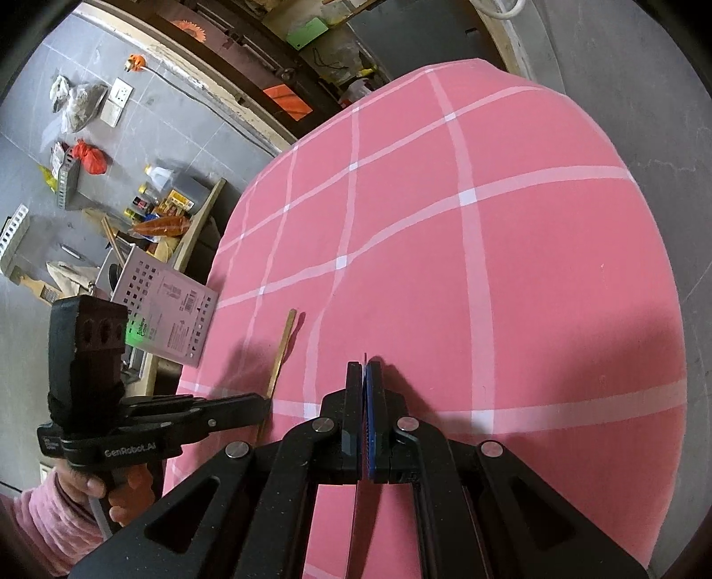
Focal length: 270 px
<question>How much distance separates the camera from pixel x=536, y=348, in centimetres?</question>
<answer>About 8.6cm.</answer>
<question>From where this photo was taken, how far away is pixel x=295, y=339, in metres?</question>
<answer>It's roughly 0.186m from the lens.</answer>
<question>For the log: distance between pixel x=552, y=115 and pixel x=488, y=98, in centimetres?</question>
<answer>approx 6.0cm</answer>
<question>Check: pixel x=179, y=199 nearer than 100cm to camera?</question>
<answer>Yes.</answer>
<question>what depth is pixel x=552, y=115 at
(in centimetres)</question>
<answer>Somewhere near 11.1cm.</answer>
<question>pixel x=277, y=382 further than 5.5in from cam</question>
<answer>Yes.</answer>
